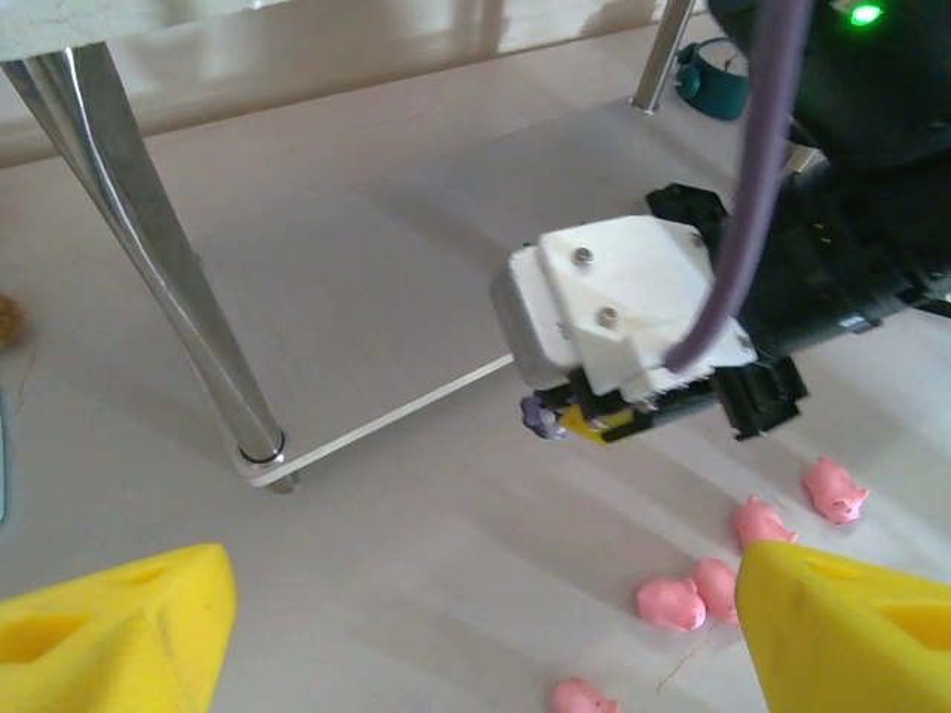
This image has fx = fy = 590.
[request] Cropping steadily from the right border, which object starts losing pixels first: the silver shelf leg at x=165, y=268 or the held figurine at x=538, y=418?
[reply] the held figurine
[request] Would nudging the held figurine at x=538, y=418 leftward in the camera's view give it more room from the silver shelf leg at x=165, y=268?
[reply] no
